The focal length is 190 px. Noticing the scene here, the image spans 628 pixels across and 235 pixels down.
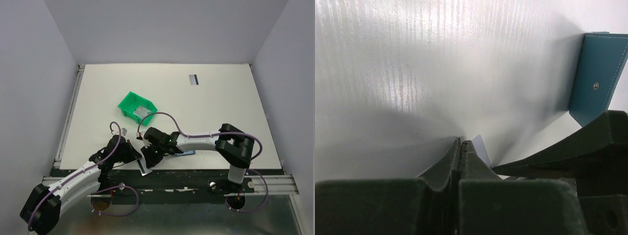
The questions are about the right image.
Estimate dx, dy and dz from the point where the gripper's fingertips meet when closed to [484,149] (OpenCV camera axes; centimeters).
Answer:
(1.8, 0.8, 2.7)

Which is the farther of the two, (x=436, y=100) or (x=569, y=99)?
(x=569, y=99)

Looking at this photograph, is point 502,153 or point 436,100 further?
point 502,153

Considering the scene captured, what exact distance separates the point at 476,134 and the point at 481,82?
44 mm

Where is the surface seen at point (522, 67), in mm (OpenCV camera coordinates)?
(45, -47, 174)

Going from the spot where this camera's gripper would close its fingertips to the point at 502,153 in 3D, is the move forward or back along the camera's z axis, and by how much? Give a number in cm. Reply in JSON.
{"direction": "forward", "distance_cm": 4.9}

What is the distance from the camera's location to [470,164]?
0.093 metres

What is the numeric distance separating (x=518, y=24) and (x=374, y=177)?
152mm

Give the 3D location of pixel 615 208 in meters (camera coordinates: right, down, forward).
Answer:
(0.069, 0.043, 0.091)

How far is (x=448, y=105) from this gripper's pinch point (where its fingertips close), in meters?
0.034

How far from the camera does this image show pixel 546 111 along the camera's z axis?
231 millimetres

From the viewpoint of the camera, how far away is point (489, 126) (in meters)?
0.170

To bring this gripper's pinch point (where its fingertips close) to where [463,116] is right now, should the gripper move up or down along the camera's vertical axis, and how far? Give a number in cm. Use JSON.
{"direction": "up", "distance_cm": 2.1}

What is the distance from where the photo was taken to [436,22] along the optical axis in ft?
0.360

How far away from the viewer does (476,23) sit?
128mm

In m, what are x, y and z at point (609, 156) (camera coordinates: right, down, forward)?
(0.084, 0.022, 0.116)

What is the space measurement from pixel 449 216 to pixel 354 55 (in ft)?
0.273

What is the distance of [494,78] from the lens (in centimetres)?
15.5

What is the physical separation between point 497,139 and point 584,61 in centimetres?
15.8

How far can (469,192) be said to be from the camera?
0.105 ft

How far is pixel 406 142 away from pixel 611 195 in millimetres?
117

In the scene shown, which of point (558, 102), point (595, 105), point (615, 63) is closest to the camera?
point (615, 63)

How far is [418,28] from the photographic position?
10.4 cm

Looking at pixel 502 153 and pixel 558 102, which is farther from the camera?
pixel 558 102

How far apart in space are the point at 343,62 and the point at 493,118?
4.59 inches

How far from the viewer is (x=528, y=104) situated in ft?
0.655

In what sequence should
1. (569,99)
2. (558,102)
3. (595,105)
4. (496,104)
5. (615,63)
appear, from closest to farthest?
(496,104) < (615,63) < (595,105) < (558,102) < (569,99)
